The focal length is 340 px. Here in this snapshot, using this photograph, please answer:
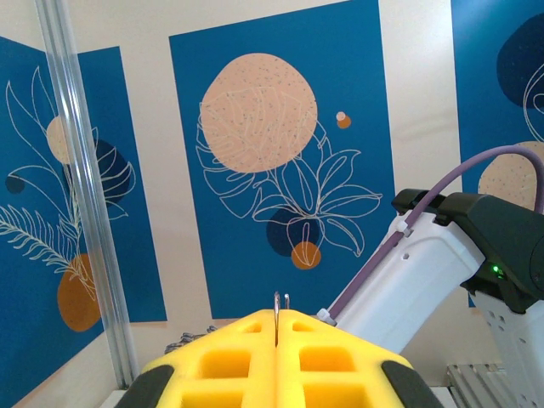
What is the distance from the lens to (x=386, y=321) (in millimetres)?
255

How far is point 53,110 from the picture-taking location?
0.689 m

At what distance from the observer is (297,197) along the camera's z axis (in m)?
0.690

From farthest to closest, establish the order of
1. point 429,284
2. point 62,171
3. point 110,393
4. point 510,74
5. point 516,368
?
point 110,393, point 62,171, point 510,74, point 516,368, point 429,284

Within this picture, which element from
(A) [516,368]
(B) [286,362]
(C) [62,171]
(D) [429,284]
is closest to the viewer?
(B) [286,362]

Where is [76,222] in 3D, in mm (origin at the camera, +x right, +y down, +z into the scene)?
(-426, 41, 720)

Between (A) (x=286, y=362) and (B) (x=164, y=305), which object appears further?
(B) (x=164, y=305)

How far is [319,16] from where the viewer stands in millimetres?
633

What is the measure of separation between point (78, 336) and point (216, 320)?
11.25 inches

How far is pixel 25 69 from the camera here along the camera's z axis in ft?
2.067

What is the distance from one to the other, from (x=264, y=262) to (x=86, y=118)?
504mm

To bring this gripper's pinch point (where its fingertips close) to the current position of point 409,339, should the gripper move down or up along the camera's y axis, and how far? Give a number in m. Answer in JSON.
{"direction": "down", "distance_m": 0.072}

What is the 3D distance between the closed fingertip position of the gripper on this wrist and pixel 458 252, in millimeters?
213

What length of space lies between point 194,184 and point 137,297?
1.015ft

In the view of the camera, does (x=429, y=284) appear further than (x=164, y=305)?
No

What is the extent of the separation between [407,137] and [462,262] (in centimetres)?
43.4

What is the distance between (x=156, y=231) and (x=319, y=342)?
73.2 cm

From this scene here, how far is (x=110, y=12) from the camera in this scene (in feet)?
2.275

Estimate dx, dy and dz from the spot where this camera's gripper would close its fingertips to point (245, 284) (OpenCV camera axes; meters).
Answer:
(-0.062, 0.143, 0.642)

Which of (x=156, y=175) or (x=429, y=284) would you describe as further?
(x=156, y=175)

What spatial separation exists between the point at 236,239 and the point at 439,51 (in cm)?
53.6

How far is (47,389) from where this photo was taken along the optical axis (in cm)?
60.6

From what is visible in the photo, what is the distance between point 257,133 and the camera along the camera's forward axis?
684 millimetres

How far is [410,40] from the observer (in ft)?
2.015

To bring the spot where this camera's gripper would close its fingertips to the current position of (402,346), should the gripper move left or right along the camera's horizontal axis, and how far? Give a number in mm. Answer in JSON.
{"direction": "right", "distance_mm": 100}

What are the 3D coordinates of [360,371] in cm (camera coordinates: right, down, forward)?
(1.7, 3.2, 6.3)

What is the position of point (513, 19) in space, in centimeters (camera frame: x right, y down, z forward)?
(42.4, -32.4, 58.3)
